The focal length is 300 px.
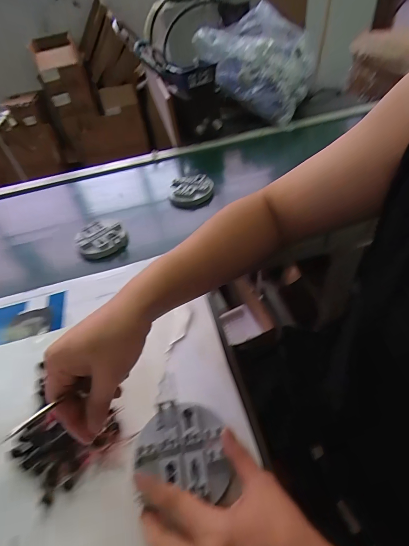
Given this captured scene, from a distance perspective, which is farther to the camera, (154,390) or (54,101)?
(54,101)

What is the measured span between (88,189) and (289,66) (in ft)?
2.180

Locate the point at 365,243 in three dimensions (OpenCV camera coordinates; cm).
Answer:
(31.3, -5.8, 58.2)

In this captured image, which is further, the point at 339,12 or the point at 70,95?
the point at 70,95

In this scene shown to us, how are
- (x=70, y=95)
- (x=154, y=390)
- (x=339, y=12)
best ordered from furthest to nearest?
(x=70, y=95) → (x=339, y=12) → (x=154, y=390)

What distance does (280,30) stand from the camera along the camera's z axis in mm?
904

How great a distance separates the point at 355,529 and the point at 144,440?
0.934 feet

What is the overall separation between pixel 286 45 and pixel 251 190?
0.436 metres

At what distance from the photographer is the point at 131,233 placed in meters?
1.020

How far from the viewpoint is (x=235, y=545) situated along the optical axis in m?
0.213

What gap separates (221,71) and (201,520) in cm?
101.8

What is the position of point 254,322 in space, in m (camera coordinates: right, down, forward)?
(0.168, 0.165, 1.006)

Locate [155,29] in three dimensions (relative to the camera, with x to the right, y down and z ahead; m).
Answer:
(-0.171, -0.857, 1.056)

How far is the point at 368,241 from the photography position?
1.901 ft

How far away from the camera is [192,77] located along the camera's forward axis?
786 millimetres

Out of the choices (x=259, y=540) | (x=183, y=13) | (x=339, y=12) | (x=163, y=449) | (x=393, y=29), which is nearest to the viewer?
(x=259, y=540)

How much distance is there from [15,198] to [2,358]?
53.7cm

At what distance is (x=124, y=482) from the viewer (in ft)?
1.016

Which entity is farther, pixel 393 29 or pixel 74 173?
pixel 393 29

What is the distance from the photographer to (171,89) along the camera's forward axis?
0.913 meters

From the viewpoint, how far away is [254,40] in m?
0.869

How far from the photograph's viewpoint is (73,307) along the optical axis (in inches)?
18.57

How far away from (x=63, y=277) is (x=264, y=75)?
37.09 inches
